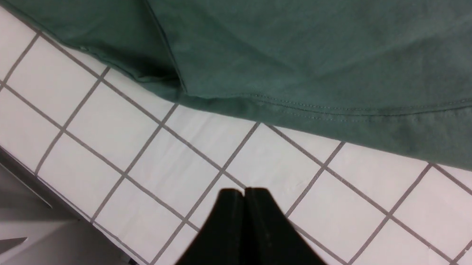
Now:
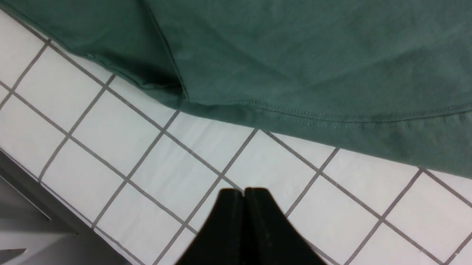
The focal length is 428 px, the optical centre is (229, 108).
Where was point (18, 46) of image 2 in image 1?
[7, 37]
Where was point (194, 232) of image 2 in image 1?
[195, 228]
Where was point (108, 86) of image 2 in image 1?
[103, 78]
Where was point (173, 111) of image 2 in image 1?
[172, 104]
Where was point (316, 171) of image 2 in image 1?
[321, 166]
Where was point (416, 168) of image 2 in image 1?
[425, 163]
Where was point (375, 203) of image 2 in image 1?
[382, 199]
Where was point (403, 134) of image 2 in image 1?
[412, 128]
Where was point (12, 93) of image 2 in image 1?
[3, 86]
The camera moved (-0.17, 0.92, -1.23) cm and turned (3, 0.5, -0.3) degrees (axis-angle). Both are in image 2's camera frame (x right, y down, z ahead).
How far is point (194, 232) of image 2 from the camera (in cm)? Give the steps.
In image 1: (195, 228)
Lens distortion: small
Without the rotation = (195, 228) rotated by (-3, -0.5, 0.3) degrees = (190, 252)
Parallax in y = 252 - 232 = 20 px
Pixels from centre = 252 - 108 = 144 px
Depth = (focal length × move down - pixels from centre × move ahead) / parallax = (428 × 0.92 - 144 × (-1.23)) / 20 = (393.76 - (-177.12)) / 20 = 570.88 / 20 = 28.5 cm
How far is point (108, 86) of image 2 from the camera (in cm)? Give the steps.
In image 1: (103, 78)
Lens distortion: small
Without the rotation = (103, 78) rotated by (-3, -0.5, 0.3) degrees = (99, 100)
Parallax in y = 100 - 86 = 14 px
Pixels from centre = 100 - 108 = -8 px
Depth = (focal length × move down - pixels from centre × move ahead) / parallax = (428 × 0.92 - (-8) × (-1.23)) / 14 = (393.76 - 9.84) / 14 = 383.92 / 14 = 27.4 cm
